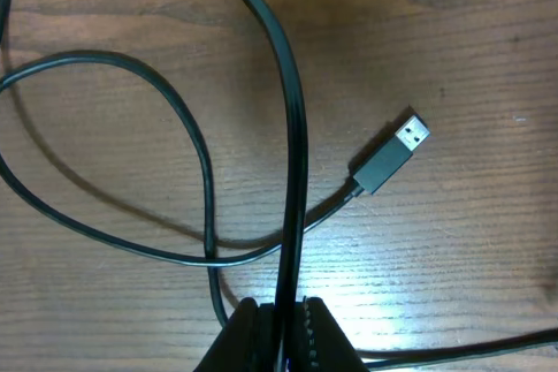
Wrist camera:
the black USB plug at (392, 153) width across:
13 mm
longest side of the black USB plug at (392, 153):
41 mm
